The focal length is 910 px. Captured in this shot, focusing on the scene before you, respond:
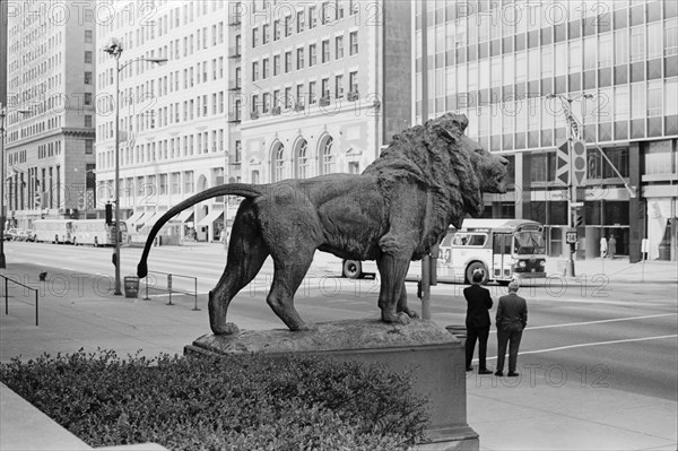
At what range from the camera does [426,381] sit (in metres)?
8.90

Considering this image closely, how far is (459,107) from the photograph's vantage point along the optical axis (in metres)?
63.2

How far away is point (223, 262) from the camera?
5506 centimetres

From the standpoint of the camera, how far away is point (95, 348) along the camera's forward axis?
59.7 ft

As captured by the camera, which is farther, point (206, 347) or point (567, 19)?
point (567, 19)

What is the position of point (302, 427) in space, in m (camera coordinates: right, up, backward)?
(-0.25, -1.40, -6.27)

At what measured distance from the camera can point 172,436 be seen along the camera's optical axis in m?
5.89

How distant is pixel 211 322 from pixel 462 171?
2.98 meters

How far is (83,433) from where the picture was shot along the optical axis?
629 centimetres

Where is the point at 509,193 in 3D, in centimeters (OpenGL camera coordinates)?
(1165, 217, -6216)

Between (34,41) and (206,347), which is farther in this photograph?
(34,41)

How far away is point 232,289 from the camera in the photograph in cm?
884

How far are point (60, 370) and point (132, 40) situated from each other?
7045 cm

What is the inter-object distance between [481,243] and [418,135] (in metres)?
31.4

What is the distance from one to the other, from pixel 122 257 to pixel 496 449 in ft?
197

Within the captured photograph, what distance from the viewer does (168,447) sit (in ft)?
19.0

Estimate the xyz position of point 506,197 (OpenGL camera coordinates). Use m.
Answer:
(11.52, 1.94, -62.31)

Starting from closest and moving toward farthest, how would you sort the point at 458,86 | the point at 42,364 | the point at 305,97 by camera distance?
the point at 42,364 → the point at 458,86 → the point at 305,97

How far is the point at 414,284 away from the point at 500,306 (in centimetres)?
2348

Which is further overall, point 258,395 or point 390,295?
point 390,295

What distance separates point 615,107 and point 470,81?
11.6 meters

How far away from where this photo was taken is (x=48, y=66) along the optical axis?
169 ft

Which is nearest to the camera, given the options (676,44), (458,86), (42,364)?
(42,364)
